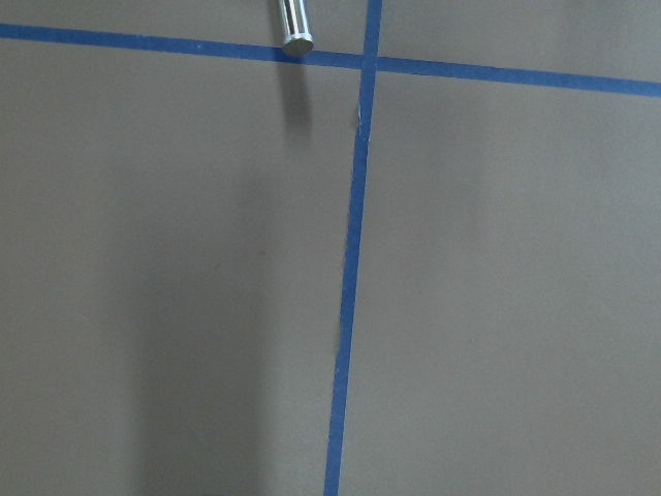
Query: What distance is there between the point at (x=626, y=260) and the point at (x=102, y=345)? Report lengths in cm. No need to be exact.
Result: Just about 37 centimeters.
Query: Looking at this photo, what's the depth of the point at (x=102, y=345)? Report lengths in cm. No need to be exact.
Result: Roughly 33 centimeters from the viewpoint.
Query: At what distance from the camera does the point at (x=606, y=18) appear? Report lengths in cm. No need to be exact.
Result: About 33 centimeters.
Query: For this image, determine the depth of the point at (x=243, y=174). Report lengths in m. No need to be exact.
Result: 0.33 meters.
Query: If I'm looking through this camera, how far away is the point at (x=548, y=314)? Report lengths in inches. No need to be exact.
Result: It's roughly 13 inches from the lens.
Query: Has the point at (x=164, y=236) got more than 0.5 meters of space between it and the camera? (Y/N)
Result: N
